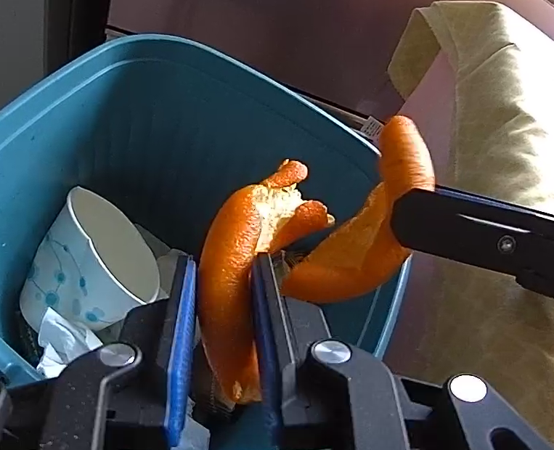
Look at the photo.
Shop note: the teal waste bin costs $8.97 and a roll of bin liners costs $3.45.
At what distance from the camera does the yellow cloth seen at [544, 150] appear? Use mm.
~206 mm
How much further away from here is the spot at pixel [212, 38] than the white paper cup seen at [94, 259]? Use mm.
~317 mm
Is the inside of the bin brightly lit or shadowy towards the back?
Shadowy towards the back
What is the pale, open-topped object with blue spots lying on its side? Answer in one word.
Cup
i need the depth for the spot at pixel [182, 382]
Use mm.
~80 mm
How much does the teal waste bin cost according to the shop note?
The teal waste bin costs $8.97.
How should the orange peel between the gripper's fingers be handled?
Hold it with a light but steady grip so it doesn't tear or slip.
